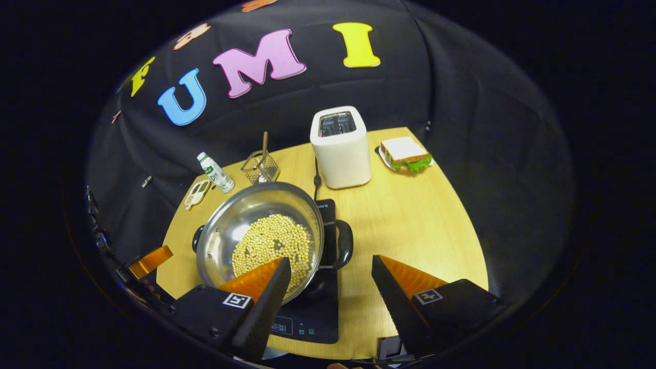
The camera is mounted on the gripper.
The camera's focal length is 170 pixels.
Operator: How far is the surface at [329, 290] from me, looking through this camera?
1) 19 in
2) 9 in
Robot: 2) 9 in
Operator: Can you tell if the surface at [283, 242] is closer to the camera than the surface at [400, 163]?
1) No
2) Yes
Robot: 2) Yes
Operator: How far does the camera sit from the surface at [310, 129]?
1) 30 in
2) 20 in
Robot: 1) 30 in
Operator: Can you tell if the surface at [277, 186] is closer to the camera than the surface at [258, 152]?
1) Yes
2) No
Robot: 1) Yes
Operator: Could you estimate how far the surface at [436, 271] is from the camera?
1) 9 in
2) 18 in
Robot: 1) 9 in
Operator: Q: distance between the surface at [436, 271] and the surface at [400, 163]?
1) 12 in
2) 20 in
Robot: 1) 12 in
